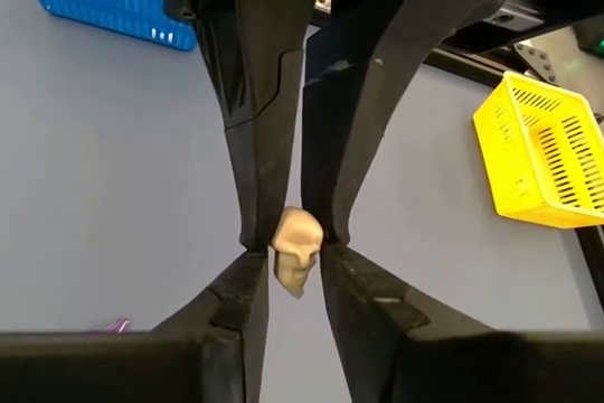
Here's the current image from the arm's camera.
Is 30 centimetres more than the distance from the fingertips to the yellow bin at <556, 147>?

no

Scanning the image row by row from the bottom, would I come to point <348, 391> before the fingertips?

Yes.

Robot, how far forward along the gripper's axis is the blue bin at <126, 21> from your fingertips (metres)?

0.24 metres more.

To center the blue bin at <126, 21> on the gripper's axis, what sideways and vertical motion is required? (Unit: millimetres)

The sideways and vertical offset from the gripper's axis to the blue bin at <126, 21> is 122 millimetres left and 90 millimetres up.

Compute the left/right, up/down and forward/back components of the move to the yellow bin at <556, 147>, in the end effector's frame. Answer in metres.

It's 0.32 metres right, 0.03 metres down and 0.31 metres forward in the gripper's frame.

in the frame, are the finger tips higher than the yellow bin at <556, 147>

No.

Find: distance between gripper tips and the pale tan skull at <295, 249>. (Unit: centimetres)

Around 1 centimetre, I'd say.

